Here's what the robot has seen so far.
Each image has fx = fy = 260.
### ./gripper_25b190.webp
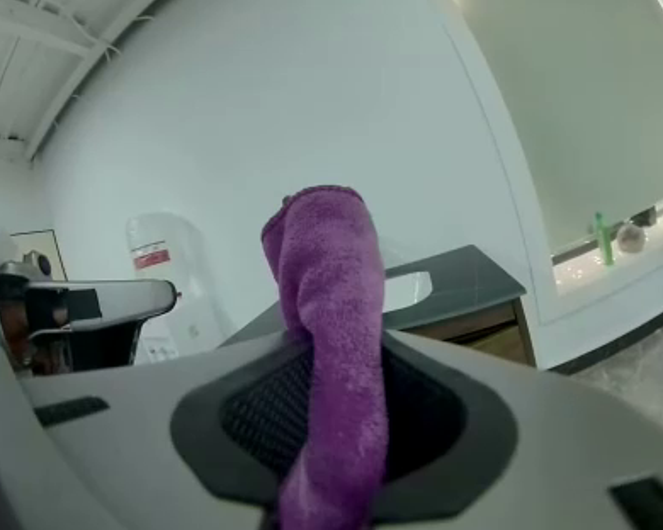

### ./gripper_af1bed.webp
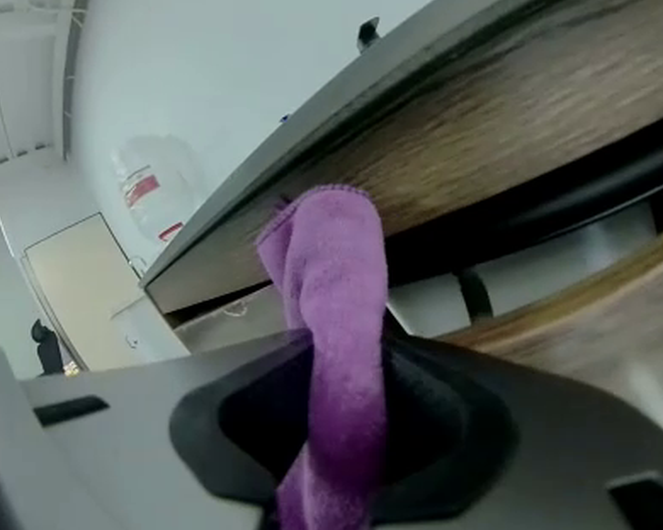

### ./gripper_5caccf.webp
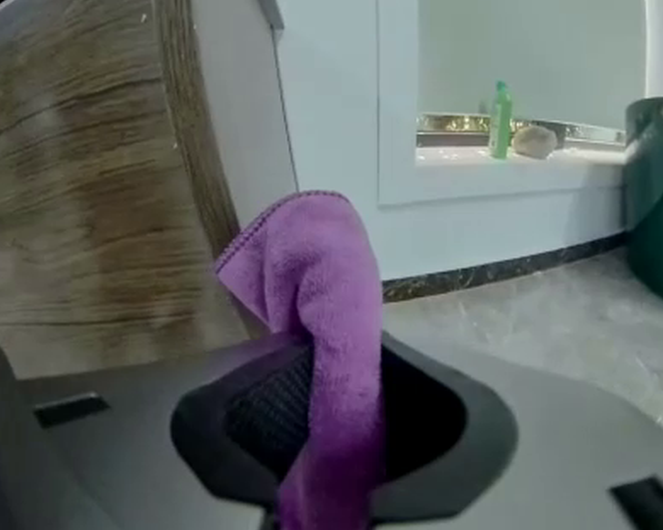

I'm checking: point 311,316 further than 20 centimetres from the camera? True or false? False
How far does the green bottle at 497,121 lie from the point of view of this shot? 62.8 centimetres
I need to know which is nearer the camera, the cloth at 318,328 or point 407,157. The cloth at 318,328
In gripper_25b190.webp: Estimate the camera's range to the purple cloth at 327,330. 9.4 centimetres
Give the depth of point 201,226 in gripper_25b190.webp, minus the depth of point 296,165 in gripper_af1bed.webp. 115.2 centimetres
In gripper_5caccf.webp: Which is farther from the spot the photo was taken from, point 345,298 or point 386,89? Point 386,89
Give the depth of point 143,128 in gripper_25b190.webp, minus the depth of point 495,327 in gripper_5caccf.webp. 54.2 centimetres
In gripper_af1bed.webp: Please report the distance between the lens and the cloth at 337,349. 9.3 centimetres
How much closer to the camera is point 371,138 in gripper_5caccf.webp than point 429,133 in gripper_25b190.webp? 30.1 centimetres
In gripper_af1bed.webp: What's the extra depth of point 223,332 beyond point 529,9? 25.3 centimetres
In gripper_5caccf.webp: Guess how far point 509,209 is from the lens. 69.0 centimetres
